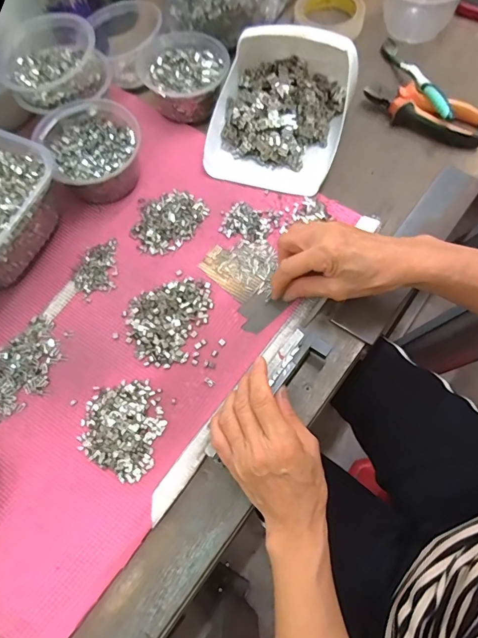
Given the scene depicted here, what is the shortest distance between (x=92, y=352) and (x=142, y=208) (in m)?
0.179

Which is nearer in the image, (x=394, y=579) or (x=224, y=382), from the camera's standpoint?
(x=224, y=382)

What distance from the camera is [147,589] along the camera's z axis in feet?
1.081

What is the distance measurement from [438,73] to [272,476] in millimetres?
567

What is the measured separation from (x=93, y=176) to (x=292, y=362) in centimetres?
29.4

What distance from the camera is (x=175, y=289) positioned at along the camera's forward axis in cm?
43.0

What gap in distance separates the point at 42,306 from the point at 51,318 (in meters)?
0.020

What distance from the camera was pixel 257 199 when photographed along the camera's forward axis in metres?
0.481

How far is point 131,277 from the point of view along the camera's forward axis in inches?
17.76

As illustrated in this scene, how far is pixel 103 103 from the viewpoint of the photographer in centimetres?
47.8

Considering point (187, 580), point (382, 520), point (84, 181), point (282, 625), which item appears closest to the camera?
point (282, 625)

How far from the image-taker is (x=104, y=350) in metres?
0.417

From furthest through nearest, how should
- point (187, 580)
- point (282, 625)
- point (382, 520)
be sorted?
1. point (382, 520)
2. point (187, 580)
3. point (282, 625)

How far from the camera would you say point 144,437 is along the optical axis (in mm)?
372

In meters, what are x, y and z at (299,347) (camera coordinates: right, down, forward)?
(0.059, 0.029, 0.380)

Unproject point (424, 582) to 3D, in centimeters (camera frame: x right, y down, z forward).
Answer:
(18.4, 26.1, 37.0)

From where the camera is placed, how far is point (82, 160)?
483mm

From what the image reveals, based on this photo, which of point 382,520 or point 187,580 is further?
point 382,520

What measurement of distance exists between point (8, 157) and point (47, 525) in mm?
384

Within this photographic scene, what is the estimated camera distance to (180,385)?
393mm

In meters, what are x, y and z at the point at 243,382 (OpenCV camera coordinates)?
(0.004, 0.056, 0.344)

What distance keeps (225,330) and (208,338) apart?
0.019m
